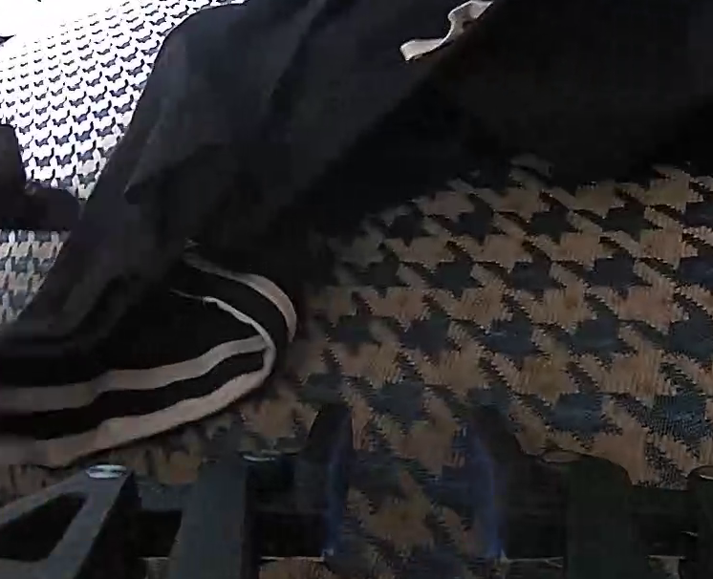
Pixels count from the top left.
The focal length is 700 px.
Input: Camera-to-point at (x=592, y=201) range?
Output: Around 205 mm.
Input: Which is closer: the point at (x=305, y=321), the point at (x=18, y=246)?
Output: That would be the point at (x=305, y=321).
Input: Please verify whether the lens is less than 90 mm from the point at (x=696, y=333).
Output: Nope.
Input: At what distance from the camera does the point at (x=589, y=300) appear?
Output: The depth is 180 mm.
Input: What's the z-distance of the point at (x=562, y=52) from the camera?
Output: Around 188 mm.
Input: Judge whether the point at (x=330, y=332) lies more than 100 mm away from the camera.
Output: Yep.
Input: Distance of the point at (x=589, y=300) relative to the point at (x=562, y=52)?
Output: Estimated: 71 mm.
